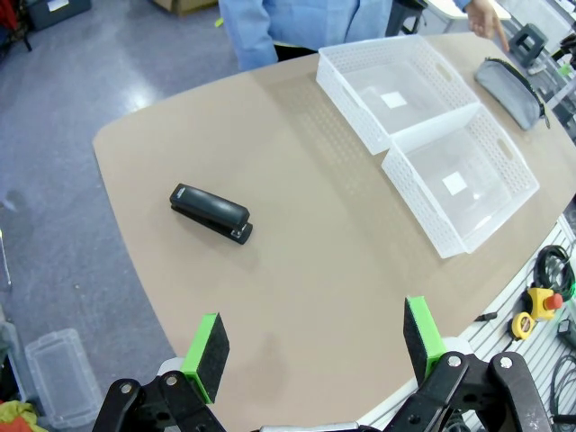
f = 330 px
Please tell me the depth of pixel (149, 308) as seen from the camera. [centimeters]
125 cm
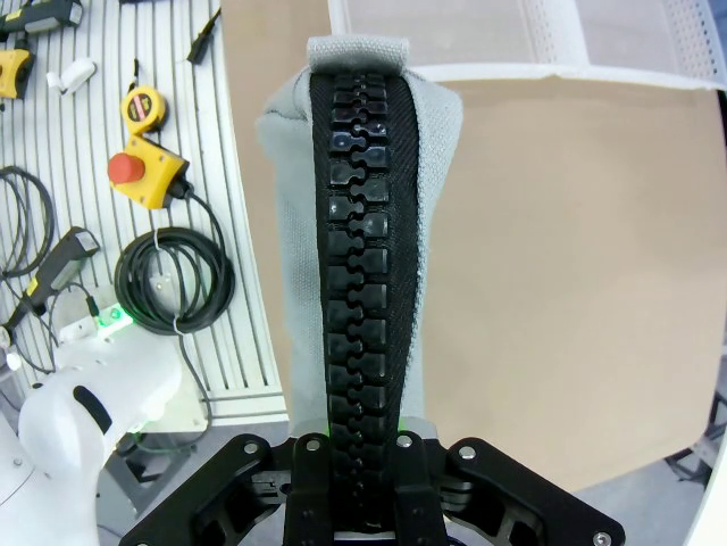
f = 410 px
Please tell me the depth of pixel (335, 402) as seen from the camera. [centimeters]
9 cm
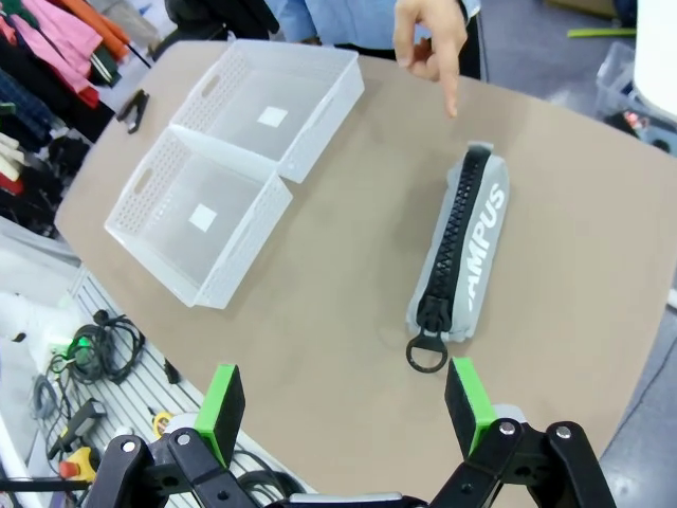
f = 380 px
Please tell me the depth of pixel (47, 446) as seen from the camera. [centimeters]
75 cm
